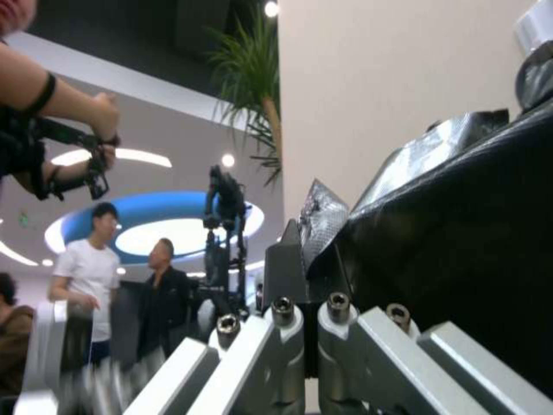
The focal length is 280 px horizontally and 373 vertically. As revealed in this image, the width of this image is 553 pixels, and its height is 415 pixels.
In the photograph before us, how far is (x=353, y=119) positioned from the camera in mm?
523

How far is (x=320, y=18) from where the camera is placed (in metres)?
0.703

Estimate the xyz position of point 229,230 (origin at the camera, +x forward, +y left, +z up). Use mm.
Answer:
(1196, 193, -64)

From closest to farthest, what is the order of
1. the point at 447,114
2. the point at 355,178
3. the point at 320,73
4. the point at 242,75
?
the point at 447,114 → the point at 355,178 → the point at 320,73 → the point at 242,75

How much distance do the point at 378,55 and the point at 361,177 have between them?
0.160 meters

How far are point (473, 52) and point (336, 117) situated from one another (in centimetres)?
28.8

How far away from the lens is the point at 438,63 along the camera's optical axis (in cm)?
35.7

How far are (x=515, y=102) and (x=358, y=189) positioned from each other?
0.785 ft

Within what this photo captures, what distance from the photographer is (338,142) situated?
0.566 meters

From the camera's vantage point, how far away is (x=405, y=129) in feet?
1.307

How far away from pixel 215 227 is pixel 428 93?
0.891 m

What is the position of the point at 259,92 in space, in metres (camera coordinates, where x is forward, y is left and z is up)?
(1.429, 0.079, 0.449)

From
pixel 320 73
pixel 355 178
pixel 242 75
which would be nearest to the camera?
pixel 355 178

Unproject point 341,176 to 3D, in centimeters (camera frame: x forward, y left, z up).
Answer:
(53.8, -12.8, 4.9)

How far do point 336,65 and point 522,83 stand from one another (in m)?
0.401

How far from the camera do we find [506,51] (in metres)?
0.283

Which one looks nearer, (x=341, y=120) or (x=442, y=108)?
(x=442, y=108)

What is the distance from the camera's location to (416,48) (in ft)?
1.301

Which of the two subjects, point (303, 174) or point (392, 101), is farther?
point (303, 174)

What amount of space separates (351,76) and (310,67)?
8.19 inches

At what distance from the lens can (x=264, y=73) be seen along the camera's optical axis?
1.394 metres

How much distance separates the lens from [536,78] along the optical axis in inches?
9.08
